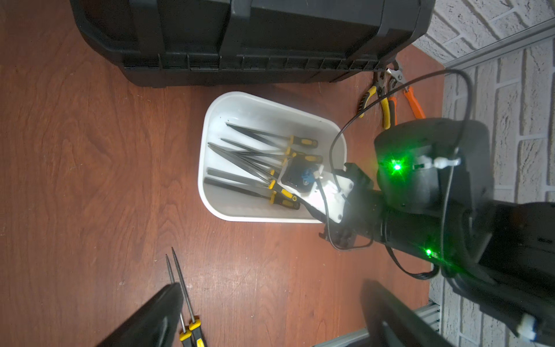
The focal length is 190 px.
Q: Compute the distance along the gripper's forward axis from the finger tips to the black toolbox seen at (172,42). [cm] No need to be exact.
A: 15
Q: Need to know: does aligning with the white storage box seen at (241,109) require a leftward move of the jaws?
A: yes
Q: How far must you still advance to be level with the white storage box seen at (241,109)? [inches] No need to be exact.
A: 10
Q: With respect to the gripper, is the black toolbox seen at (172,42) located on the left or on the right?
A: left
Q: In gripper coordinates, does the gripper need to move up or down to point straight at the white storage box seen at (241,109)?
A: up
